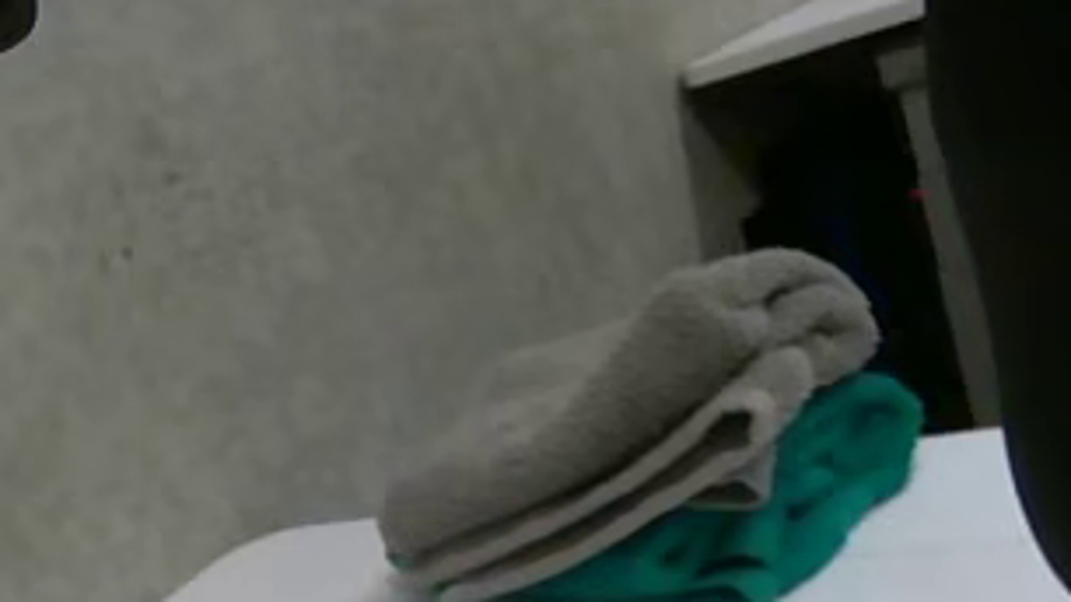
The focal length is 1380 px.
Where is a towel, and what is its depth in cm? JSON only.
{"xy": [589, 432], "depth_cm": 57.7}
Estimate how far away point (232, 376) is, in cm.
96.9
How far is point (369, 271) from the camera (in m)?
1.12
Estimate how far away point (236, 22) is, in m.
1.02
